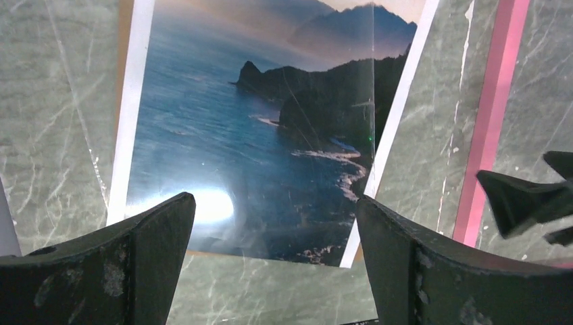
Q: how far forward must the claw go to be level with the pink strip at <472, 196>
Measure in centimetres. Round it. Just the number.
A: 14
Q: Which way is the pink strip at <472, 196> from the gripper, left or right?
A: right
